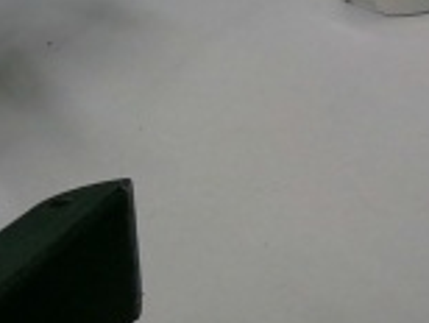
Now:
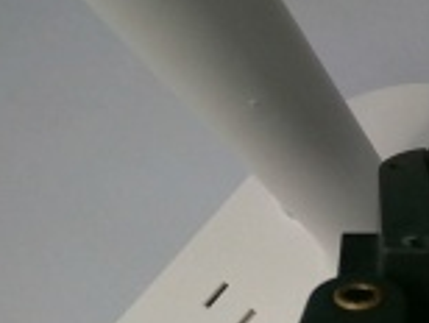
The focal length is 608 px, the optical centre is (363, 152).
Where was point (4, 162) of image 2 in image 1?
out of view
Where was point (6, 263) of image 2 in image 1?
out of view
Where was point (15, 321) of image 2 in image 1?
out of view
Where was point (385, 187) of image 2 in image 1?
out of view
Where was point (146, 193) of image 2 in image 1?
out of view
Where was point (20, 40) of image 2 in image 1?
out of view
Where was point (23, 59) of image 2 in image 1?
out of view
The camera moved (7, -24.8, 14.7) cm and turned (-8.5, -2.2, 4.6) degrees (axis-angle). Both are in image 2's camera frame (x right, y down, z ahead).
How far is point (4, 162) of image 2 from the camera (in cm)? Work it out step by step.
In image 1: out of view, so can't triangulate
Estimated depth ≈ 28.0 cm
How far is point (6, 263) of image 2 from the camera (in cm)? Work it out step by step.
In image 1: out of view, so can't triangulate
Estimated depth ≈ 24.2 cm
